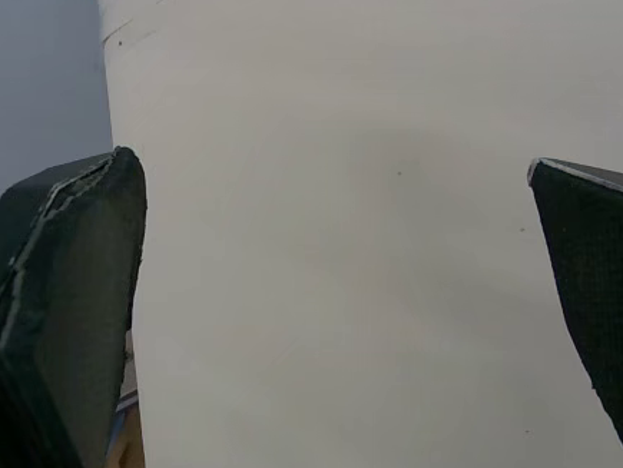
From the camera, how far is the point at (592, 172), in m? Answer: 0.086 metres
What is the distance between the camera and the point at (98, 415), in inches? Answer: 2.8 inches
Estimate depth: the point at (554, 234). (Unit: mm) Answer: 92 millimetres
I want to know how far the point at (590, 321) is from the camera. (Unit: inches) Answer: 3.2 inches
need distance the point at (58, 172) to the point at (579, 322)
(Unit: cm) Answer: 7.9 centimetres
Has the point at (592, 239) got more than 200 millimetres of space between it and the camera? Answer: no
